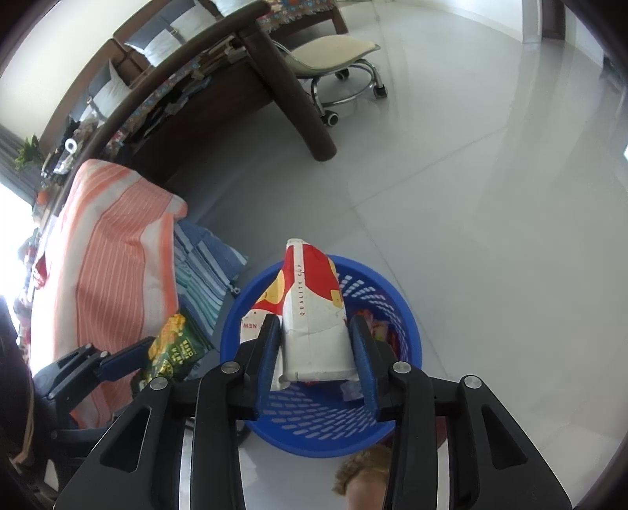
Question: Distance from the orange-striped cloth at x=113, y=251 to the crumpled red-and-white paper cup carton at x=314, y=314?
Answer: around 23.3 cm

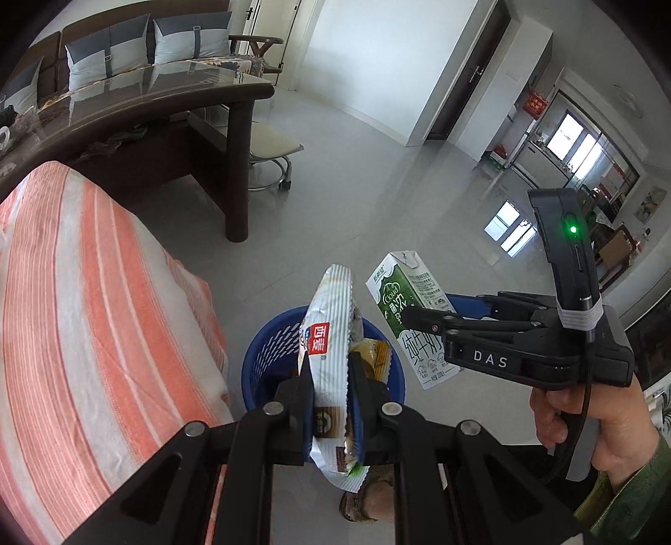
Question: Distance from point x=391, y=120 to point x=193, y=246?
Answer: around 182.4 cm

